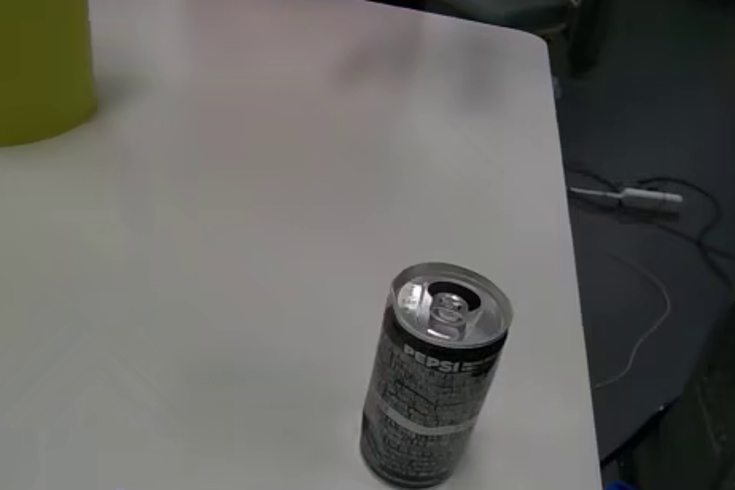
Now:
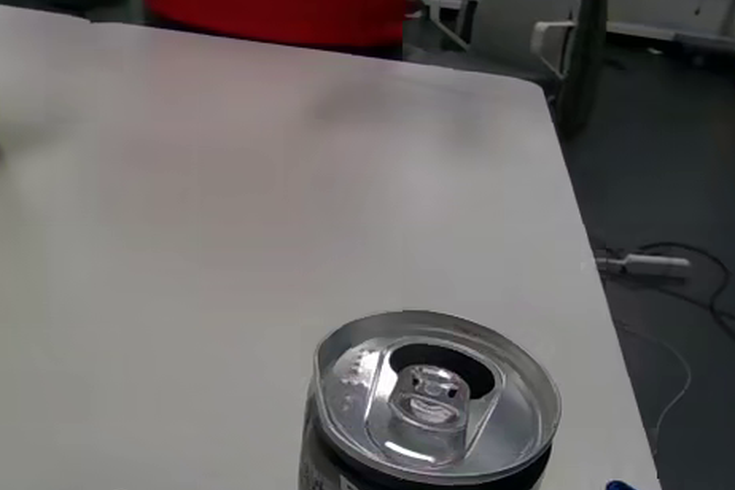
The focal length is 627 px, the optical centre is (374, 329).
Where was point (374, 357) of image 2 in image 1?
[420, 287]
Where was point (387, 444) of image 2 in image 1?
[427, 330]
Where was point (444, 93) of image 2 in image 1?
[459, 47]
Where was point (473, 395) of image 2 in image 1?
[469, 308]
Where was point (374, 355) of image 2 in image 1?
[420, 286]
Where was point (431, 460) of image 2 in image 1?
[448, 338]
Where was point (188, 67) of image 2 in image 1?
[233, 15]
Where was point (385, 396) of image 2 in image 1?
[427, 307]
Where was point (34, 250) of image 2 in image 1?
[147, 192]
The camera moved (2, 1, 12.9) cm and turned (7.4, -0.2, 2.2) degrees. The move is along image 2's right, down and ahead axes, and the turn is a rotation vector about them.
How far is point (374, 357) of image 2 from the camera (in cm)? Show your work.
In image 1: (420, 287)
Lens distortion: small
With the camera's turn undone = (420, 287) rotated by (-7.4, 0.2, -2.2) degrees = (422, 366)
Shift in x = 422 - 374 = 48 px
Pixels from centre = 422 - 374 = 48 px
Depth = (focal length * move right - pixels from centre * move ahead) / shift = (627 * 2 - 48 * 12.9) / 48 = (1254 - 619.2) / 48 = 634.8 / 48 = 13.2 cm
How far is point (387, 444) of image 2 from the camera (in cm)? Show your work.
In image 1: (427, 330)
Lens distortion: small
With the camera's turn undone = (427, 330) rotated by (-7.4, 0.2, -2.2) degrees = (431, 409)
Shift in x = 431 - 387 = 44 px
Pixels from centre = 431 - 374 = 57 px
Depth = (focal length * move right - pixels from centre * move ahead) / shift = (627 * 2 - 57 * 12.9) / 44 = (1254 - 735.3) / 44 = 518.7 / 44 = 11.8 cm
